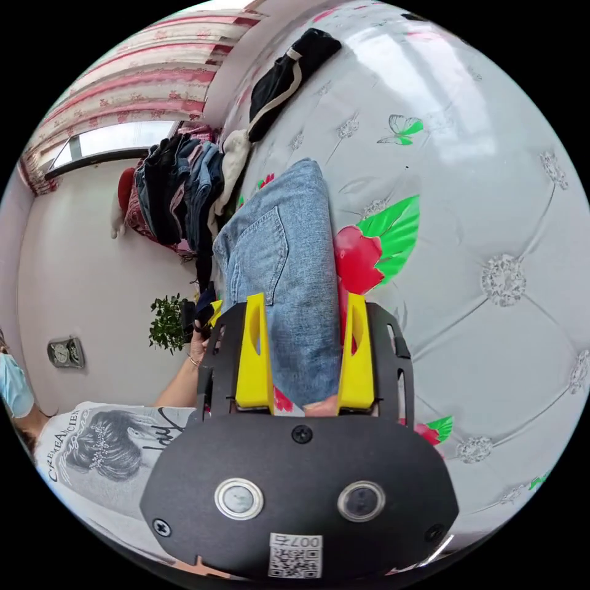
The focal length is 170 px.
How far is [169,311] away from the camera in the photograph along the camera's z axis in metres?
1.296

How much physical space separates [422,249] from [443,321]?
0.195ft

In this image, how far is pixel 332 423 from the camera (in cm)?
4.7

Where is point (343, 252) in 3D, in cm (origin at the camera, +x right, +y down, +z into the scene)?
(5.6, -5.5, 18.6)

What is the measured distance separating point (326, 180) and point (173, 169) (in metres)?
0.619

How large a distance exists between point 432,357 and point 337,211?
18.9 centimetres

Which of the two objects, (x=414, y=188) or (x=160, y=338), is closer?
(x=414, y=188)

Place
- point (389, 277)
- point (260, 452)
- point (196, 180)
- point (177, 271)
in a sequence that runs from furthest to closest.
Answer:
1. point (177, 271)
2. point (196, 180)
3. point (389, 277)
4. point (260, 452)

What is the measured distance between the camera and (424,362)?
0.355ft

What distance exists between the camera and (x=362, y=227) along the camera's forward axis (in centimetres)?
16.6

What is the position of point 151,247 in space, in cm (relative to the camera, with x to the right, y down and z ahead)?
(-172.5, -64.5, 159.1)

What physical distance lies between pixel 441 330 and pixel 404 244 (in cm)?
7.7

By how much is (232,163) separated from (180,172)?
0.671 feet

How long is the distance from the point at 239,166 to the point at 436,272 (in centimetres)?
72.2

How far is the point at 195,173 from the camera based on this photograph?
1.625 feet

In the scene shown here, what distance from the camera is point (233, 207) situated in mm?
635

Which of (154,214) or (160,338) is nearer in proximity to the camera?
(154,214)

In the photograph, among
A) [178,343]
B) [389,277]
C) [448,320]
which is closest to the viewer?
[448,320]

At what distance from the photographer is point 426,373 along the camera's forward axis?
0.345ft

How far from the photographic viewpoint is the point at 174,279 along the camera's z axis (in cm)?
175.0

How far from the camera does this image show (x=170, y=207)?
1.809ft

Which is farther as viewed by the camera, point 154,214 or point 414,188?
point 154,214

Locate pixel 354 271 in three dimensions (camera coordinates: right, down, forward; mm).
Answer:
(63, -31, 175)
